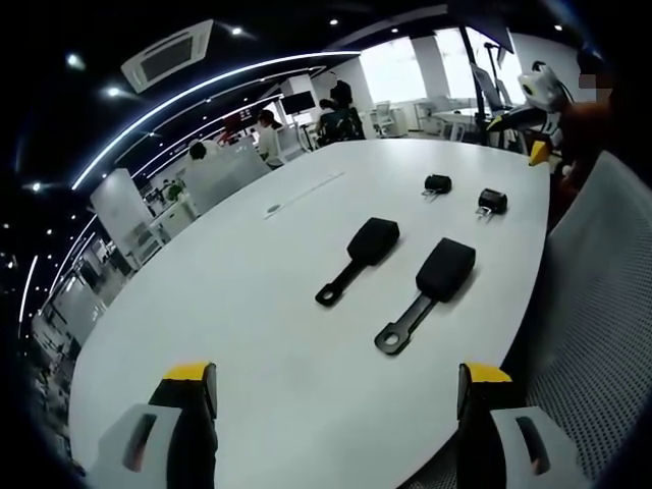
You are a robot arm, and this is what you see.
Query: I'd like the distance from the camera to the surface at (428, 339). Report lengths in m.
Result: 0.192m
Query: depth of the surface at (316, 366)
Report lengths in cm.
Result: 20.8cm
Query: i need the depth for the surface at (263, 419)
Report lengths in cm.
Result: 17.1cm
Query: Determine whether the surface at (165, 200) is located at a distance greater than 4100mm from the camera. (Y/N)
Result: N
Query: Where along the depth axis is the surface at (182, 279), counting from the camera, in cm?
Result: 46.2cm
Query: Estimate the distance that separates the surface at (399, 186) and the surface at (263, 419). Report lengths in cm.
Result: 49.2cm
